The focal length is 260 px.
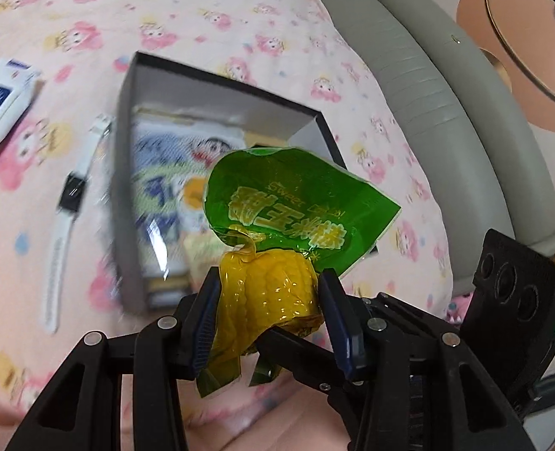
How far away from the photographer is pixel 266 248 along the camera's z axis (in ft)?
0.44

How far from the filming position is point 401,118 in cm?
71.4

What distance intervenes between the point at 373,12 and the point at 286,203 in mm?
1133

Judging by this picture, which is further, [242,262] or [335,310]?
[242,262]

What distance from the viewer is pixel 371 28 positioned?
2.453 ft

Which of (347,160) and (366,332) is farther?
(347,160)

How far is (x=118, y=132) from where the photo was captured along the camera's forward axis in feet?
0.62

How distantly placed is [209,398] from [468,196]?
81.1 cm

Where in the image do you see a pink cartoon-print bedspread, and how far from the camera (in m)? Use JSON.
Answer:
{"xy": [195, 1], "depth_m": 0.424}

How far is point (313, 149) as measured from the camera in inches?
15.88

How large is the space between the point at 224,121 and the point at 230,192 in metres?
0.26

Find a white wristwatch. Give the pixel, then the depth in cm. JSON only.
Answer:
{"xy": [65, 220], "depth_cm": 18.2}

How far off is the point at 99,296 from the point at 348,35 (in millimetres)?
1099

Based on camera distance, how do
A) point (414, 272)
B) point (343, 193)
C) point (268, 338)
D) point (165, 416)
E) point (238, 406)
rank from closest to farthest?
point (165, 416) → point (268, 338) → point (343, 193) → point (238, 406) → point (414, 272)

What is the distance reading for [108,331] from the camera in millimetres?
189

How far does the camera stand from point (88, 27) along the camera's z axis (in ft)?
0.74

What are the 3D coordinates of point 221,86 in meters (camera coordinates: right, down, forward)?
(-0.066, -0.164, 0.270)

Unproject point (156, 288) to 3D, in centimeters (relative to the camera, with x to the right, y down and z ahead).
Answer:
(-10.4, 5.6, 20.2)

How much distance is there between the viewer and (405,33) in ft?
2.29

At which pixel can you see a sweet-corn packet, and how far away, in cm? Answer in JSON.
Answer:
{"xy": [271, 287], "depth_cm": 11.4}
